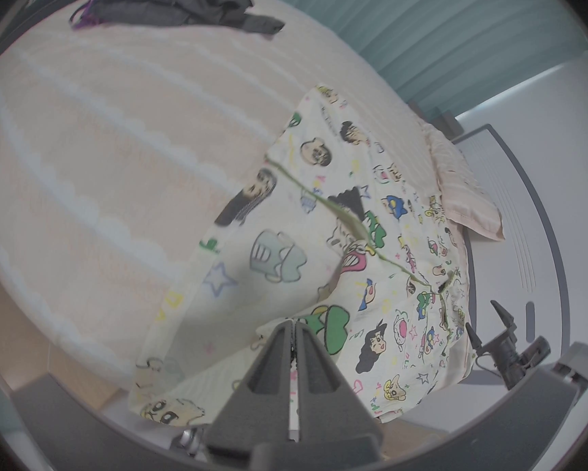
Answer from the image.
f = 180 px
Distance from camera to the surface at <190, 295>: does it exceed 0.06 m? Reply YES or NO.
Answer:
YES
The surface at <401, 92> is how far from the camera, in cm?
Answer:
It's 105.3 cm away.
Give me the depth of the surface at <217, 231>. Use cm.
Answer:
11.6 cm.
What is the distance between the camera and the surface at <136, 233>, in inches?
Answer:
Depth: 3.6 in.
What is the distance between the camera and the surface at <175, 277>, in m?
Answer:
It's about 0.096 m away.
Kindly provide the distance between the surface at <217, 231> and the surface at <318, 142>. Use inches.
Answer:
Approximately 6.3 in.
